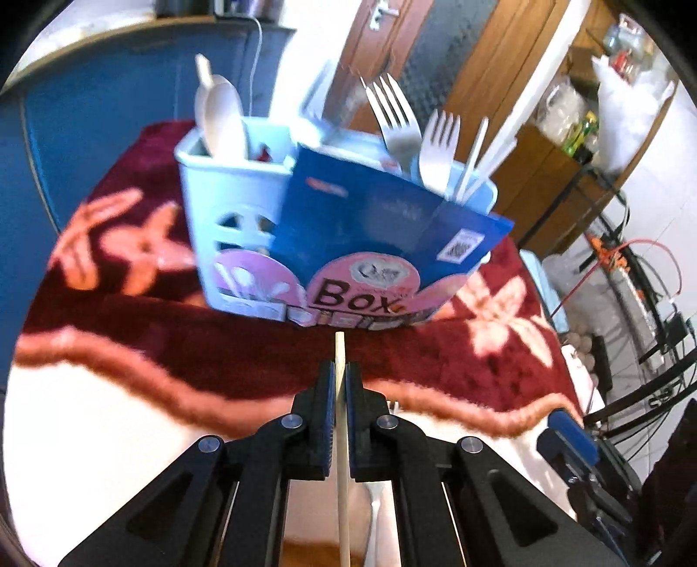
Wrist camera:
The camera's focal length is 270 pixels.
[request] What's the z-distance of point (x=550, y=259) from the camera? Round it. Reply in plain English.
[reply] The estimated depth of point (x=550, y=259) from the camera is 48 cm.
[request] Between point (x=514, y=482) and point (x=496, y=341), which is nearer the lens? Reply in plain English.
[reply] Between point (x=496, y=341) and point (x=514, y=482), the lens is nearest to point (x=514, y=482).
[request] How far off is point (x=277, y=361) from whoever took this picture? Round it. Reply in plain English.
[reply] From where the picture was taken, point (x=277, y=361) is about 16 cm away.
[request] Can you tell how far point (x=373, y=376) is from the camera? Round it. Reply in plain English.
[reply] The range from the camera to point (x=373, y=376) is 17 cm.
